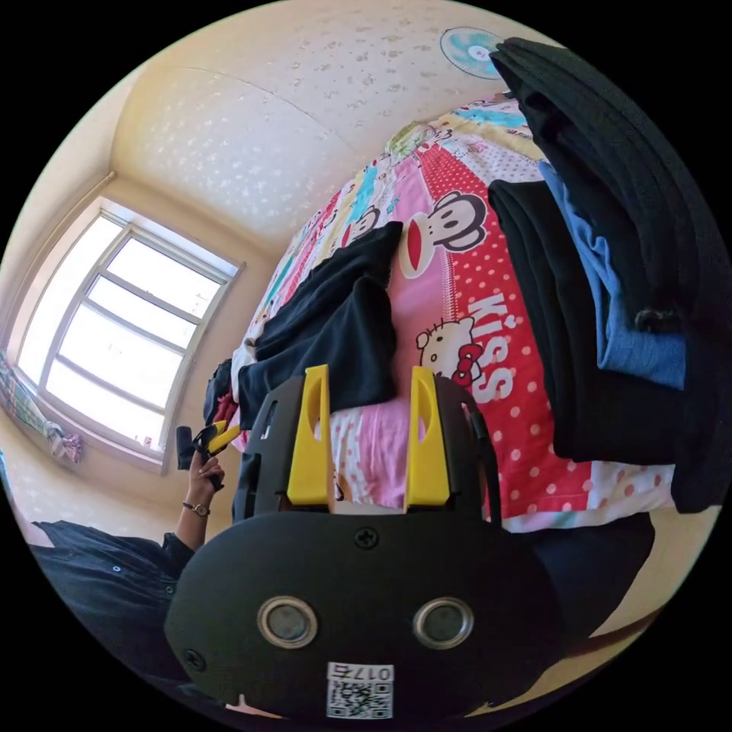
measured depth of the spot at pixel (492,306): 181 millimeters.
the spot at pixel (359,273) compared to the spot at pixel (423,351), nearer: The spot at pixel (423,351).
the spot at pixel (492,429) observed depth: 143 millimeters.
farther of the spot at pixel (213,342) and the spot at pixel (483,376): The spot at pixel (213,342).
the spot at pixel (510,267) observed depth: 181 millimeters.
